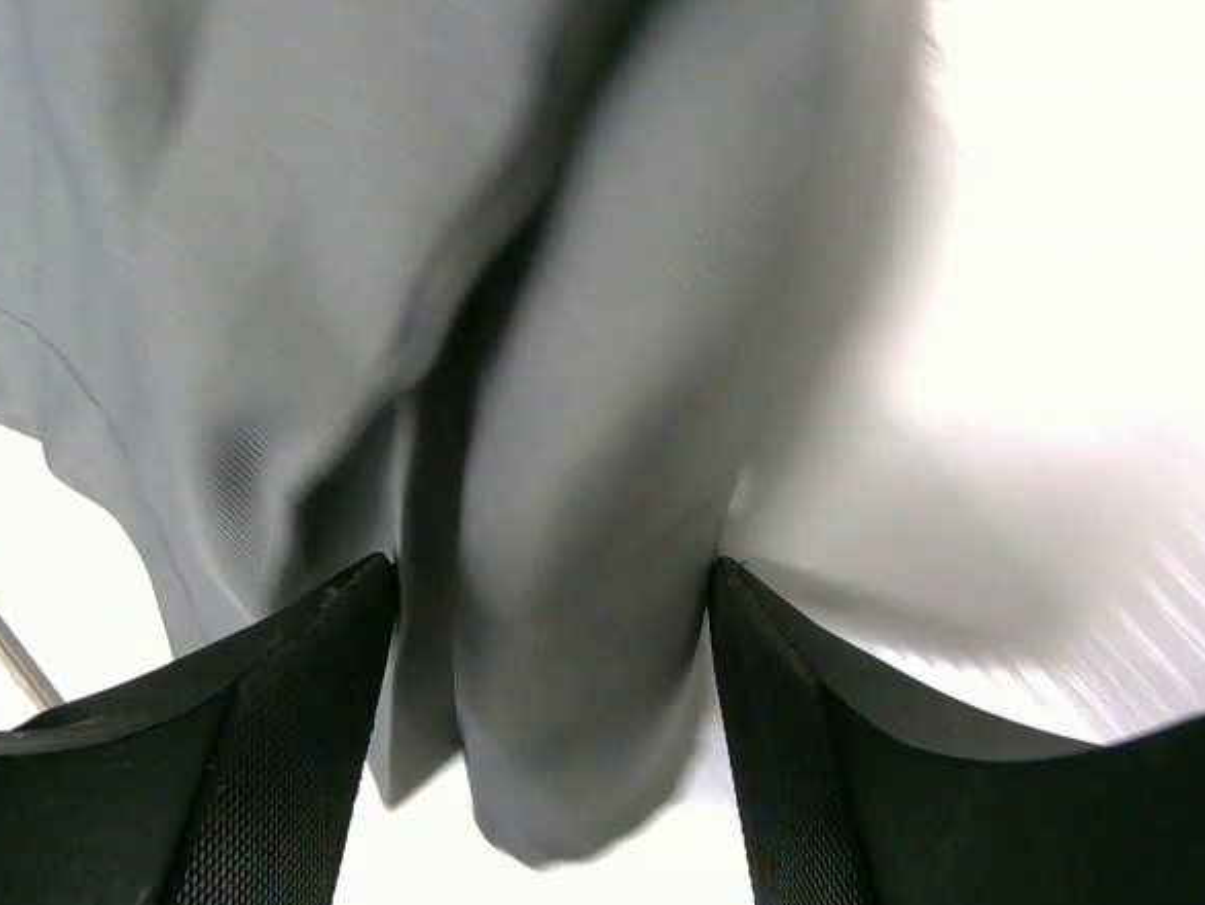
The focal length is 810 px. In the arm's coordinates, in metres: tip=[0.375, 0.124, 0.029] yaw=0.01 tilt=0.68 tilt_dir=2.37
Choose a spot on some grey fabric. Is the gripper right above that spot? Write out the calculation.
Grey fabric: pixel (186, 192)
Spot straight below the gripper: (550, 573)
Offset right in the image ≈ -0.054 m
Offset up in the image ≈ 0.067 m
Image right, in the arm's axes = (cos(yaw), sin(yaw)) = (cos(0.01), sin(0.01)) = (1.000, 0.010)
Image up, in the arm's axes = (-sin(yaw), cos(yaw)) = (-0.010, 1.000)
Move = offset right · image right + offset up · image up = -0.054 · (1.000, 0.010) + 0.067 · (-0.010, 1.000) = (-0.055, 0.066) m
Target = tip + move = (0.375, 0.124) + (-0.055, 0.066) = (0.320, 0.190) m
Distance to move = √((-0.055)² + 0.066²) = 0.086 m
Lined up (within 0.02 m)? 0.086 ≥ 0.02, so no
